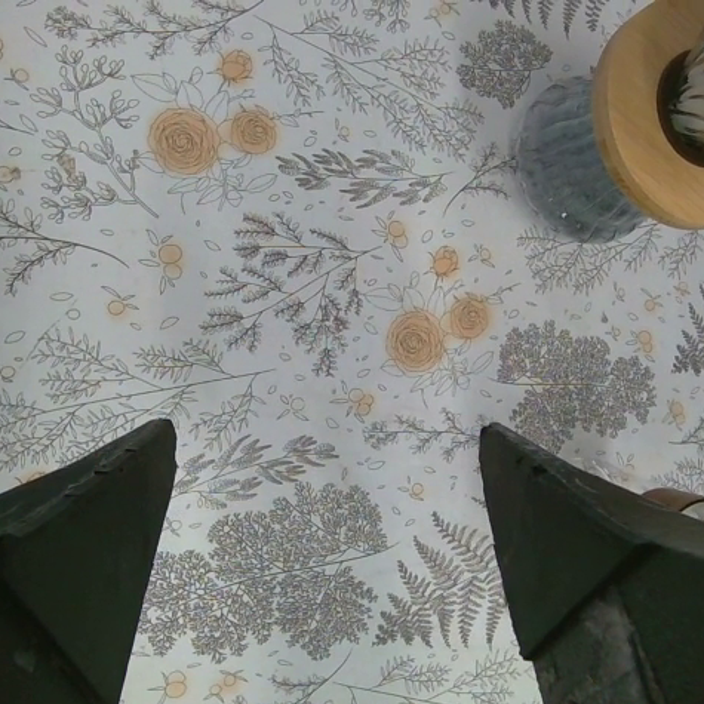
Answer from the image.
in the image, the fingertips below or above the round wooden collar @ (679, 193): Below.
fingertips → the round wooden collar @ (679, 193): 250 millimeters.
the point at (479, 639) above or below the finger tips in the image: Below.
